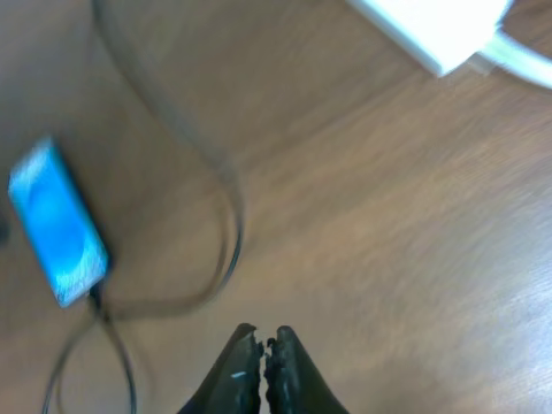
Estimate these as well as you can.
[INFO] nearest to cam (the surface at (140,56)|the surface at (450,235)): the surface at (450,235)
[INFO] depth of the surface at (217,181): 13.6 inches
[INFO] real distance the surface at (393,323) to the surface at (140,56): 13.7 inches
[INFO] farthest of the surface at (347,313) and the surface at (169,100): the surface at (169,100)
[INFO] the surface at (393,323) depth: 11.7 inches
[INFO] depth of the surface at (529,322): 10.7 inches
